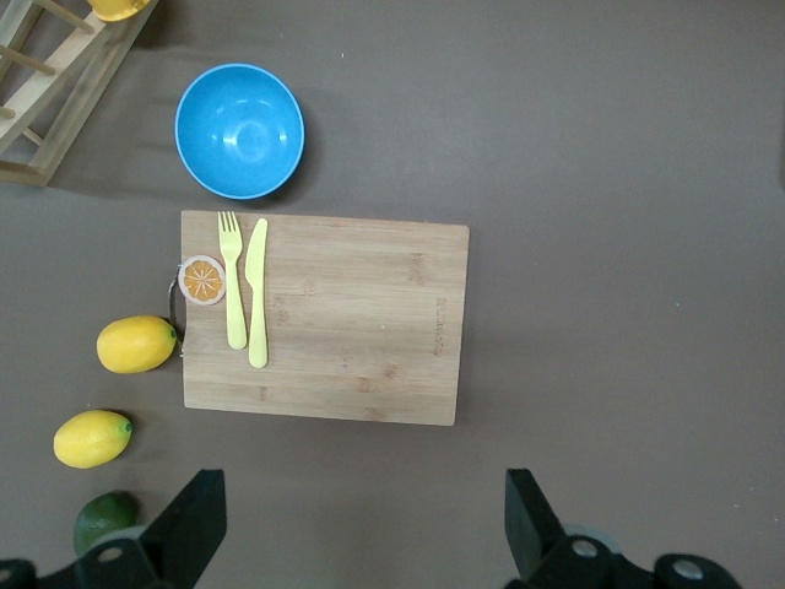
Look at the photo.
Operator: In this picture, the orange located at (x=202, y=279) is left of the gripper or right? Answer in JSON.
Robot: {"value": "left"}
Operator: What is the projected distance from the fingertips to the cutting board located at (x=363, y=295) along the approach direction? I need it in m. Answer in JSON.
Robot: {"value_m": 0.386}
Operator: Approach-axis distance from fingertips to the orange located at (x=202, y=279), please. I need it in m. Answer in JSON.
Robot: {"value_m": 0.388}
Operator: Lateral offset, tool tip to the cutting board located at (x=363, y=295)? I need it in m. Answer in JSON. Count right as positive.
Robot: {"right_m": -0.028}
